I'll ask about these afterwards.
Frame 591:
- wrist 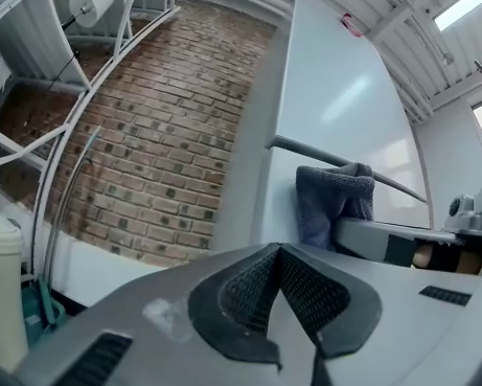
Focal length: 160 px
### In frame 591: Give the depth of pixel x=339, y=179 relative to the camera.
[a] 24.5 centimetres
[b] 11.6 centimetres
[b]

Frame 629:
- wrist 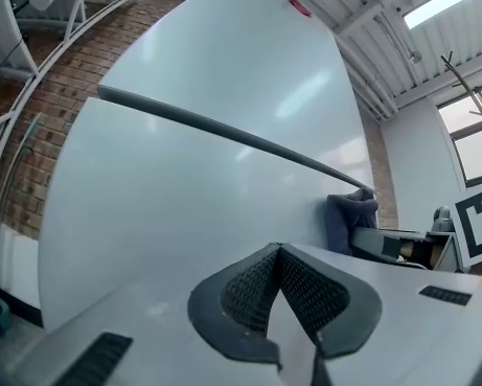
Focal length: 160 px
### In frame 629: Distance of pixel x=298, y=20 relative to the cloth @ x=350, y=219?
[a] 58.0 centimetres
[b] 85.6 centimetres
[a]

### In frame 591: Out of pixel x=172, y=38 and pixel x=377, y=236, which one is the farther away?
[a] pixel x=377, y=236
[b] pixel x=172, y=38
[b]

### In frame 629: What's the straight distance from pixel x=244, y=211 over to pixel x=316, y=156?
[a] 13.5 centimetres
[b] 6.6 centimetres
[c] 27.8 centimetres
[a]

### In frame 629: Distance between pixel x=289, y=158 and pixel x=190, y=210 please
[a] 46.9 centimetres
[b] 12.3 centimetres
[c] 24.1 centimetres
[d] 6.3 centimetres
[b]

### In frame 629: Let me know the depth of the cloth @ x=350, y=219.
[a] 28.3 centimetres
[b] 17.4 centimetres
[b]

